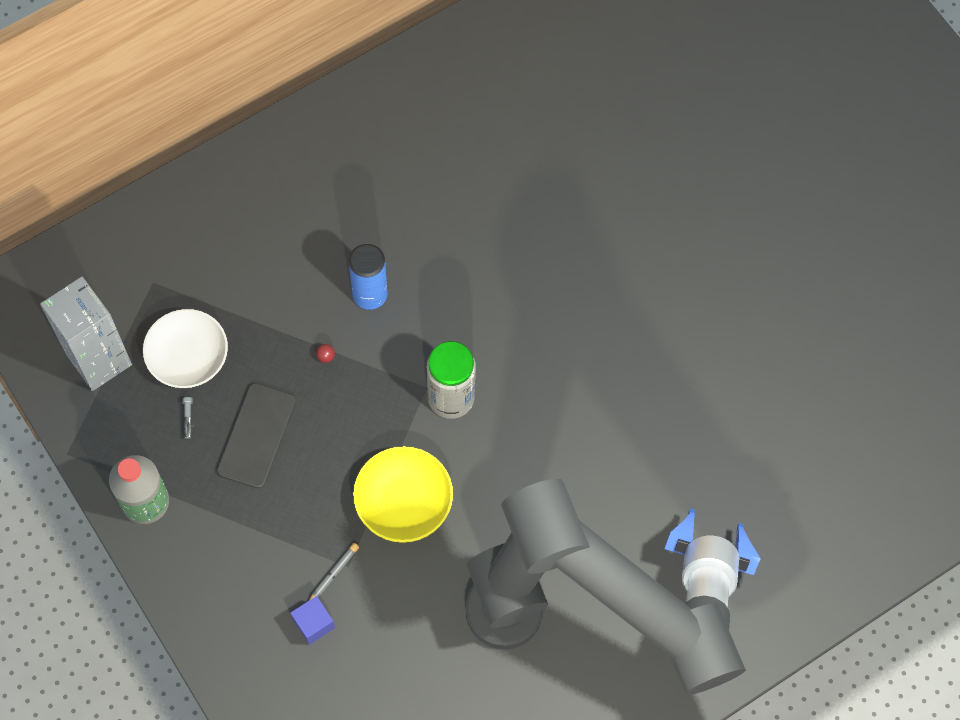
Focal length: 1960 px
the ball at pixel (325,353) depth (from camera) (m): 2.90
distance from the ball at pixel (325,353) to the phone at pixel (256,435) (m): 0.16
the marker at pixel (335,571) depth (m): 2.80
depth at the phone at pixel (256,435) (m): 2.88
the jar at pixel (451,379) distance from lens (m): 2.76
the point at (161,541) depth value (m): 2.83
